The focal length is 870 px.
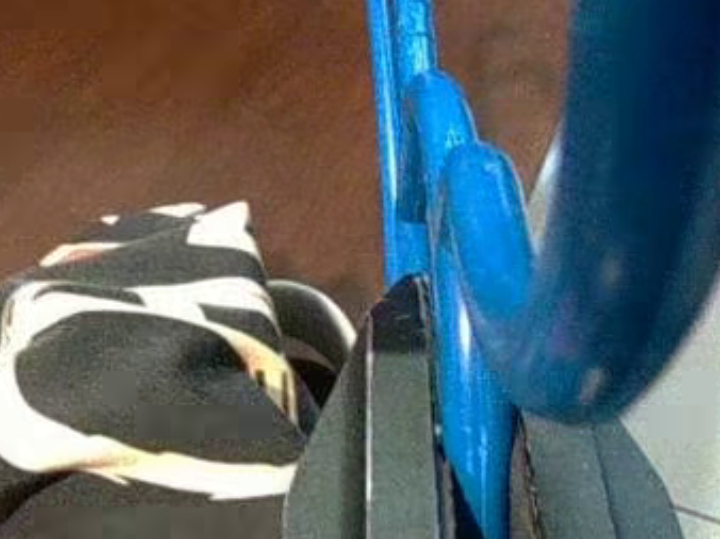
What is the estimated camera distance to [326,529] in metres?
0.071

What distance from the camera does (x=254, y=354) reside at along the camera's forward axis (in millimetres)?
153

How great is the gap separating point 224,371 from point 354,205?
13.1cm

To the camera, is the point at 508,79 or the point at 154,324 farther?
the point at 508,79

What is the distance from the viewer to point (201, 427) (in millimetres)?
147

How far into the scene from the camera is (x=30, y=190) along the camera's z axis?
31.2 cm

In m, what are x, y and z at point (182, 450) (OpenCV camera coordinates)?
(-0.029, 0.030, 0.146)

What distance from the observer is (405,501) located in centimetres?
7.1

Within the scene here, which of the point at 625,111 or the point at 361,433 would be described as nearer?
the point at 625,111

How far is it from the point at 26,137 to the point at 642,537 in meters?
0.319

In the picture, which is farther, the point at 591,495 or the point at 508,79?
the point at 508,79

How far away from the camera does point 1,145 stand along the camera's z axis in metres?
0.338

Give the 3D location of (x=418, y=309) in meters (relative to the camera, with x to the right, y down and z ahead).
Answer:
(0.006, 0.004, 0.091)

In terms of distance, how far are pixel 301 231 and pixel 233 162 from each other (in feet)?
0.156

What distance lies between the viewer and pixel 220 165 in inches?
11.87

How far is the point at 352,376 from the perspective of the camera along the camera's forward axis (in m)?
0.085

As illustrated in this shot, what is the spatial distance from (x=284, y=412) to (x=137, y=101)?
22.2 cm
